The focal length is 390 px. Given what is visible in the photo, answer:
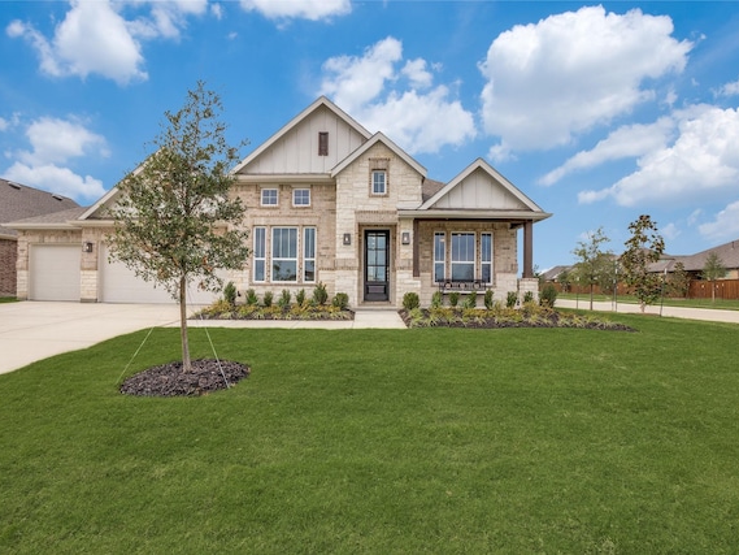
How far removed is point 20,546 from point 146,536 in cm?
80

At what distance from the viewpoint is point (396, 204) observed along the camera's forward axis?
14646mm

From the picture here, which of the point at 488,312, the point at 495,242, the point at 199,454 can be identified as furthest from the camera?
the point at 495,242

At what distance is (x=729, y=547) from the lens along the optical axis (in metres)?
2.61

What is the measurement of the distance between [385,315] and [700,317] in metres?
12.4

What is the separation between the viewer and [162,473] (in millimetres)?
3268

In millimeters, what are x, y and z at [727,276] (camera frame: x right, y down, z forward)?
(33152, -136, 36515)

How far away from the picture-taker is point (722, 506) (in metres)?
3.01

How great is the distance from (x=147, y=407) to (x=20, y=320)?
947cm

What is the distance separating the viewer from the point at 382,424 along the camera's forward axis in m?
4.22

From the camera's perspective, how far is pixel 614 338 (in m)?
9.08

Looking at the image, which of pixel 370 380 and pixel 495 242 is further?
pixel 495 242

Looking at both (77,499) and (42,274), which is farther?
(42,274)

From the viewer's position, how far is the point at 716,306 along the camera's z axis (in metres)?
22.6

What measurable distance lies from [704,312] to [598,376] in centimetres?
1659

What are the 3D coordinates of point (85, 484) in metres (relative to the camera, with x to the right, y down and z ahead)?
(-2.33, 1.69, 3.12)

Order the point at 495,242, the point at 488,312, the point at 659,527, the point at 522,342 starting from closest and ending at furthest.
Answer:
the point at 659,527, the point at 522,342, the point at 488,312, the point at 495,242

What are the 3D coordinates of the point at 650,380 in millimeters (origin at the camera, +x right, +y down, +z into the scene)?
(4279, 1564, 6001)

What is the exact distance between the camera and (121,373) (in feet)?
19.2

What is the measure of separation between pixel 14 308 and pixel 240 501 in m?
15.8

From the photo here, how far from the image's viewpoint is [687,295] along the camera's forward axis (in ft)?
108

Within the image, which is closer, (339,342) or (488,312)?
(339,342)

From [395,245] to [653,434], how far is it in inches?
474
